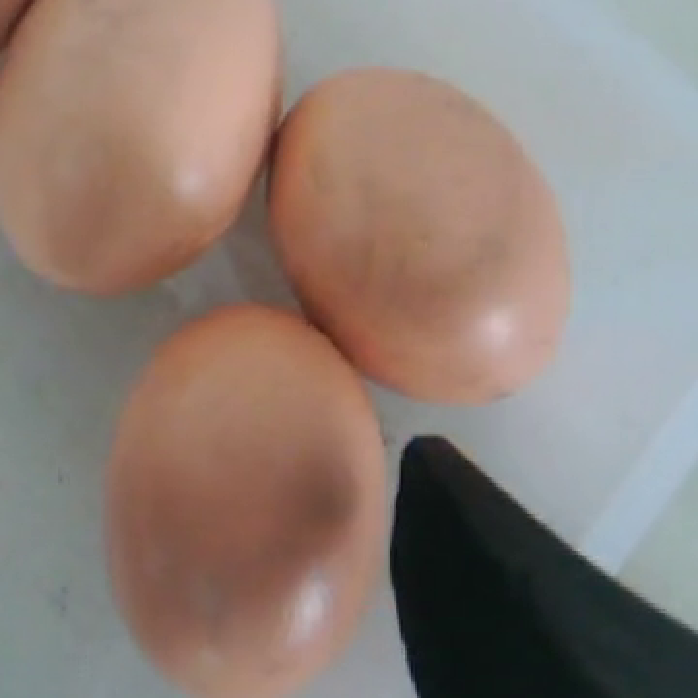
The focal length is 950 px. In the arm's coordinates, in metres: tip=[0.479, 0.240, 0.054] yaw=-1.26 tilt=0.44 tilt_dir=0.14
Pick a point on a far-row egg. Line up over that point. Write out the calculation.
Far-row egg: pixel (247, 505)
Spot straight below the gripper: (204, 495)
Error right in the image ≈ 0.006 m
Error up in the image ≈ -0.001 m
Image right, in the arm's axes = (cos(yaw), sin(yaw)) = (cos(-1.26), sin(-1.26)) = (0.306, -0.952)
Image up, in the arm's axes = (-sin(yaw), cos(yaw)) = (0.952, 0.306)
Move = error right × image right + error up × image up = 0.006 × (0.306, -0.952) + (-0.001) × (0.952, 0.306) = (0.001, -0.006) m
Target = tip + move = (0.479, 0.240) + (0.001, -0.006) = (0.480, 0.234) m
Distance to move = √(0.001² + (-0.006)²) = 0.006 m
Lined up before the move (within 0.02 m)? 0.006 < 0.02, so yes
